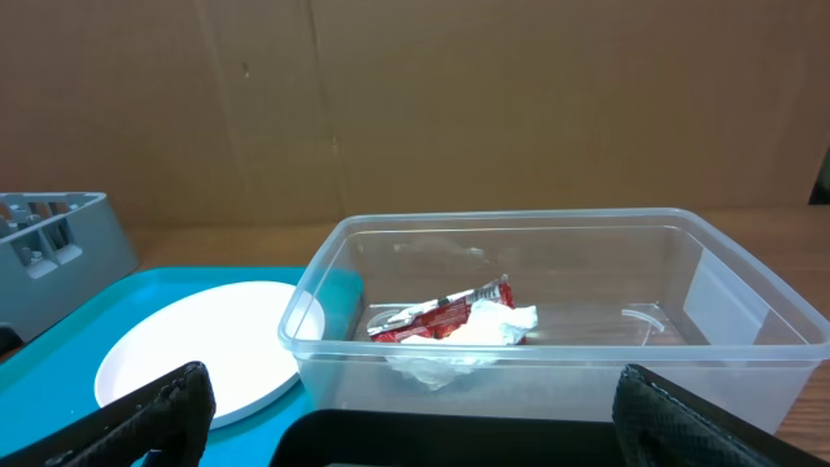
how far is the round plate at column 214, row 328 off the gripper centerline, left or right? From here, 19.5 cm to the left.
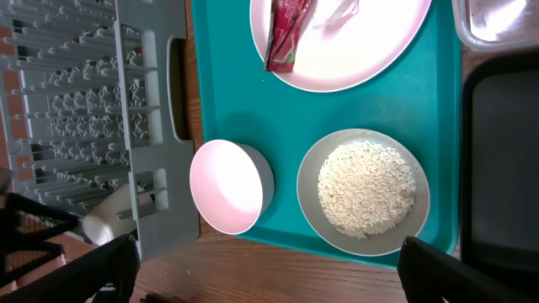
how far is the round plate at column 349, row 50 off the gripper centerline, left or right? From here, 8.2 cm to the right.
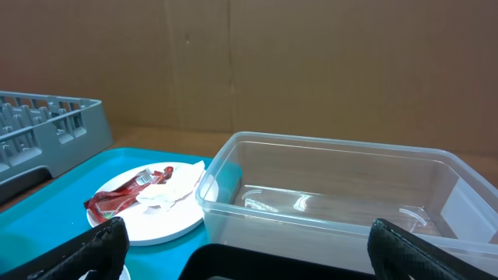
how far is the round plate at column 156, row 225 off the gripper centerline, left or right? From here, 12.4 cm to the left.
